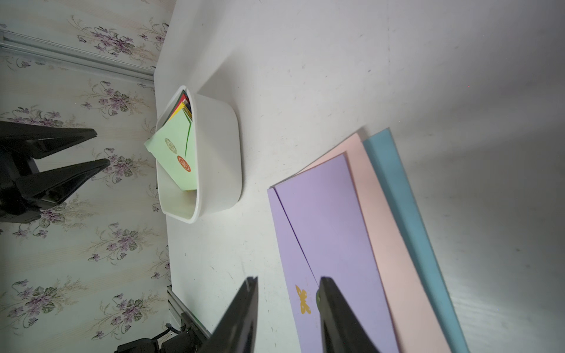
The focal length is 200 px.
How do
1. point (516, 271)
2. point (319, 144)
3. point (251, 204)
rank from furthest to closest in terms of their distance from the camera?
point (251, 204), point (319, 144), point (516, 271)

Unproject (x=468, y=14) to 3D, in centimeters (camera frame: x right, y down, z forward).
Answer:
(9.5, -7.7, 10.2)

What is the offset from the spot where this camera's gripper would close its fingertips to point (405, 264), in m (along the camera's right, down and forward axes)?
(0.078, 0.004, 0.033)

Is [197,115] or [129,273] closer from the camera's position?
[197,115]

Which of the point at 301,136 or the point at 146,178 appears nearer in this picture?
the point at 301,136

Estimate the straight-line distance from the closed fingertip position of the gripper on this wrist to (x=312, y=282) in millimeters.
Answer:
108

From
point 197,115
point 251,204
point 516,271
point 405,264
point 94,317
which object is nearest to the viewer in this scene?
point 516,271

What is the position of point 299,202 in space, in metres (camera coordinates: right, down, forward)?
(0.016, 0.025, 0.195)

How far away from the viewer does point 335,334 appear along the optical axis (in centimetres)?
6.8

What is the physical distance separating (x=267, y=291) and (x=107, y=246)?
0.66 metres

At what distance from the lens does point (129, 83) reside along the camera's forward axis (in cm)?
72.2

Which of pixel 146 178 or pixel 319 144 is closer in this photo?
pixel 319 144

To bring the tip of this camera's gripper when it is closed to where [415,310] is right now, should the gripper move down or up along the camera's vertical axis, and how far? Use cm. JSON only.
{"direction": "down", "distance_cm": 2.9}

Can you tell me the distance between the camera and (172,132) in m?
0.28

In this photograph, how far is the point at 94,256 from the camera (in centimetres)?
60.0

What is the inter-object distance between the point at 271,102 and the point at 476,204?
0.19 metres

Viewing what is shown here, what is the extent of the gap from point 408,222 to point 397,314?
0.198ft

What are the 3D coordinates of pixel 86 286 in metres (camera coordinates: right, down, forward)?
(-0.581, 0.304, 0.580)

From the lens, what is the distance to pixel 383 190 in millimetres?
136

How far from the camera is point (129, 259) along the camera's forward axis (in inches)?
25.64

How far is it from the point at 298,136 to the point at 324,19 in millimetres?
93

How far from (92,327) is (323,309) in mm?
840

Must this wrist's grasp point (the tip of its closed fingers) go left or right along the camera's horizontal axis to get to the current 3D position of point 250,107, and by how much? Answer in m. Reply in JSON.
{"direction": "left", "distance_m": 0.044}

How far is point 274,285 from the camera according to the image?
0.766 feet

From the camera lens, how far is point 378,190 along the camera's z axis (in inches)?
5.46

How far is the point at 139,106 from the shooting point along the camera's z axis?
733 mm

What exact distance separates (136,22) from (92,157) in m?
0.41
